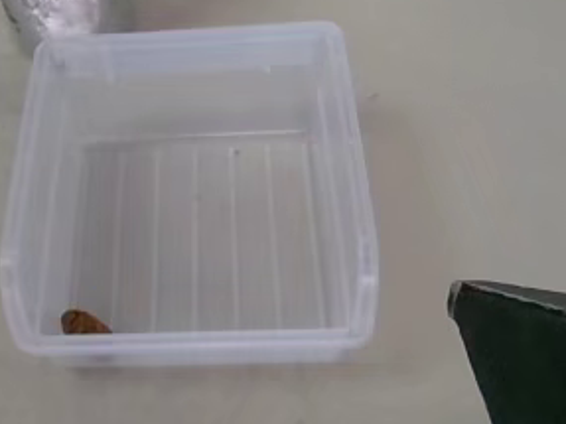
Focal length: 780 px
**Question:** What depth would a depth sensor at the camera report for pixel x=213, y=192, in mm?
**Answer:** 267

**Question:** farther from camera: pixel x=52, y=381 than pixel x=417, y=119?
**Answer:** no

**Question:** how far apart pixel x=417, y=119 and pixel x=288, y=302
Answer in mm.
**Answer:** 89

**Question:** What distance is pixel x=288, y=302 from the camera at, in mm?
**Answer:** 244

